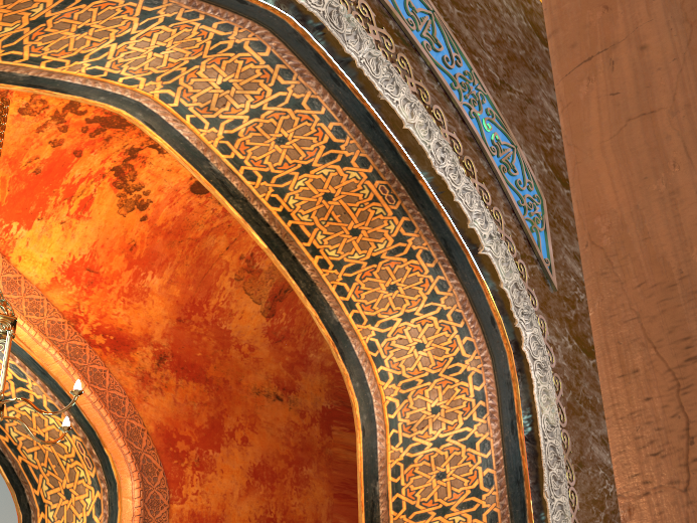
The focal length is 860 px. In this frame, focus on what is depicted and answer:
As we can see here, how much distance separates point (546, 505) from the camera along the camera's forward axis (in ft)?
14.7

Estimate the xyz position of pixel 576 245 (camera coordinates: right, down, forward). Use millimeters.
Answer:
(1614, -117, 6009)

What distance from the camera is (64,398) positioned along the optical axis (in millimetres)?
6618

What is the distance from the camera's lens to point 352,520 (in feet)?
26.7

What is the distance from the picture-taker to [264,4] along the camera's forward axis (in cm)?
403

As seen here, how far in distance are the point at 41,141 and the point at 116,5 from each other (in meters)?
2.69

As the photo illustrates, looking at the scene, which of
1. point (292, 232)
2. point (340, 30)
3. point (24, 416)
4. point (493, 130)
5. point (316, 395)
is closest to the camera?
point (340, 30)

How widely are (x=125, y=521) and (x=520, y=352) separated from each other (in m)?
3.20

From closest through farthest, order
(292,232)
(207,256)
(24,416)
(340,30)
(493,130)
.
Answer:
(340,30), (292,232), (493,130), (24,416), (207,256)

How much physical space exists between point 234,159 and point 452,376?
1.69 metres

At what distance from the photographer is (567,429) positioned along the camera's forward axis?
16.3 ft

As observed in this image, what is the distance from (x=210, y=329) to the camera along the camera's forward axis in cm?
758

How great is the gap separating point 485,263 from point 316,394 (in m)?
3.85

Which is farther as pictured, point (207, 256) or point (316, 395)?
point (316, 395)

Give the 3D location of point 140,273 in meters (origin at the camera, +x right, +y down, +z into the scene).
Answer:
(-1.49, 0.09, 7.07)

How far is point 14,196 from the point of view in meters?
6.38

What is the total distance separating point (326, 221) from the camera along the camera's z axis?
4986 mm

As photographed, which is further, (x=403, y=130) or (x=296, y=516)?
(x=296, y=516)

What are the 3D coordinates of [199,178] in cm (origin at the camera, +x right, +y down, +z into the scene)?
(-78, -45, 505)

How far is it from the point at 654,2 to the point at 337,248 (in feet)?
13.5

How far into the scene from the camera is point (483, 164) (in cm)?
522

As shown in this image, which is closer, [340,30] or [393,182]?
[340,30]

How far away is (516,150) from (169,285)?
304 centimetres
